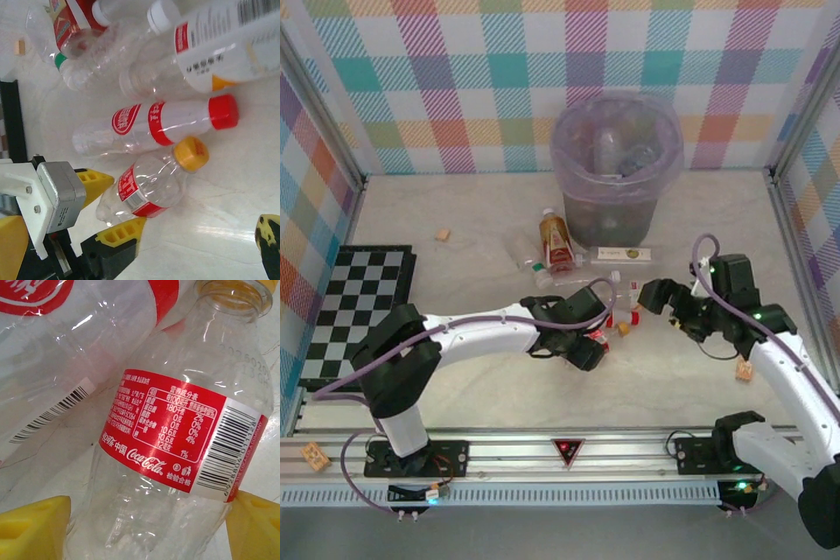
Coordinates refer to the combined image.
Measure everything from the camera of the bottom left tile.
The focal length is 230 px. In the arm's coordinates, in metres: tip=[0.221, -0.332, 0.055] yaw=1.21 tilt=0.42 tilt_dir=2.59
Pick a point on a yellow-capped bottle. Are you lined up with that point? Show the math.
Yellow-capped bottle: pixel (178, 426)
Going straight down, the gripper lands at: (148, 507)
Offset right in the picture ≈ 0.008 m
Offset up in the picture ≈ 0.034 m
Picture right, in the arm's axes = (cos(yaw), sin(yaw)) = (cos(1.21), sin(1.21)) = (0.353, 0.936)
Picture up, in the arm's axes = (-sin(yaw), cos(yaw)) = (-0.936, 0.353)
Move = offset right × picture right + offset up × picture up = 0.008 × (0.353, 0.936) + 0.034 × (-0.936, 0.353) = (-0.029, 0.019) m
Target = tip + move = (0.221, -0.332) + (-0.029, 0.019) = (0.192, -0.313) m
Length of the move = √((-0.029)² + 0.019²) = 0.035 m
Lined up (within 0.02 m)? 0.035 ≥ 0.02, so no
